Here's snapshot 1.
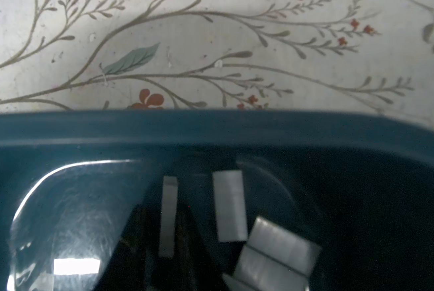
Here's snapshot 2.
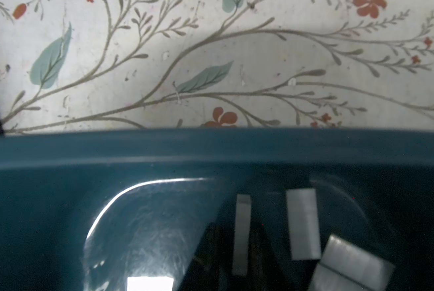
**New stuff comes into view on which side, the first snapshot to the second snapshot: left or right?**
Left

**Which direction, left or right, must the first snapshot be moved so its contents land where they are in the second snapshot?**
Right

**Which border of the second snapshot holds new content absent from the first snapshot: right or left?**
Left

